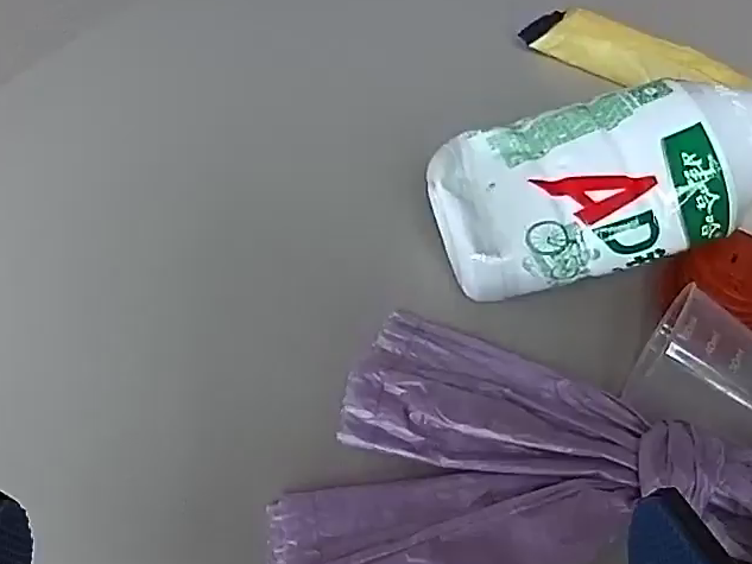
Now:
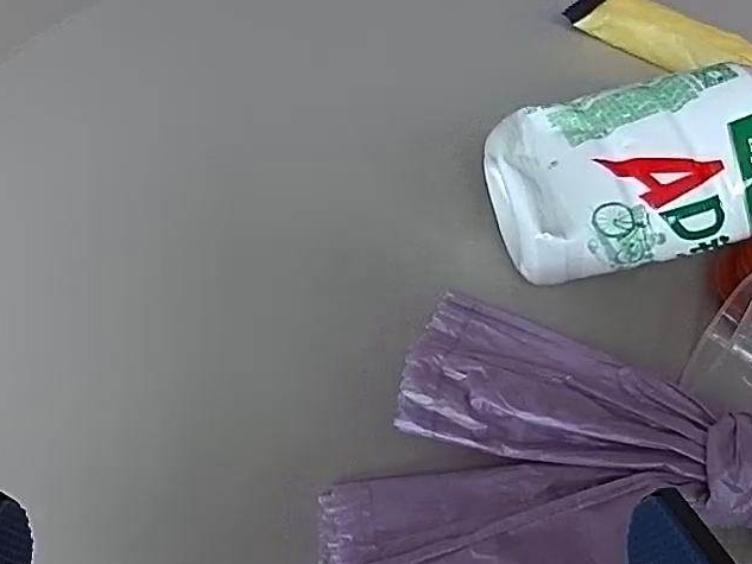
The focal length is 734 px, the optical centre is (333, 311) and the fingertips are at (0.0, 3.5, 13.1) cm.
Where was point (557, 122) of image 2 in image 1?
[497, 145]
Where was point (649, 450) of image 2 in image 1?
[582, 458]
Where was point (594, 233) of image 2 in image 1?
[528, 251]
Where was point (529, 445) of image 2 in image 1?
[465, 455]
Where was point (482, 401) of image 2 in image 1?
[421, 415]
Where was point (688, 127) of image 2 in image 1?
[623, 144]
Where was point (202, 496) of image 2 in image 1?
[164, 506]
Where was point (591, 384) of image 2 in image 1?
[528, 395]
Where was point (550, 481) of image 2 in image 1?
[486, 489]
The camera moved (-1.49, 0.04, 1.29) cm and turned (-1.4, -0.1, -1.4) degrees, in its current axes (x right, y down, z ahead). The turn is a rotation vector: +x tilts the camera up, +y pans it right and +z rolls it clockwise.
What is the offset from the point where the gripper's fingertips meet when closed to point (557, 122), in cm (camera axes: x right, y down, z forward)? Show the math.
In image 1: (497, 145)
Lens distortion: too large to triangulate
Estimated depth ~ 21.4 cm
Right of the camera ~ 6.9 cm
Down from the camera ~ -5.8 cm
From the fingertips = (right, down, depth) - fingertips = (6.9, -5.8, 21.4) - (0.0, 3.5, 13.1) = (6.9, -9.3, 8.3) cm
Would closing now pinch that exact spot? no
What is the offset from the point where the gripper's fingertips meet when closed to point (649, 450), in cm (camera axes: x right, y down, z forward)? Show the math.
In image 1: (582, 458)
Lens distortion: too large to triangulate
Estimated depth ~ 17.4 cm
Right of the camera ~ 8.1 cm
Down from the camera ~ 3.6 cm
From the fingertips = (right, down, depth) - fingertips = (8.1, 3.6, 17.4) - (0.0, 3.5, 13.1) = (8.1, 0.1, 4.3) cm
Would closing now pinch that exact spot? no
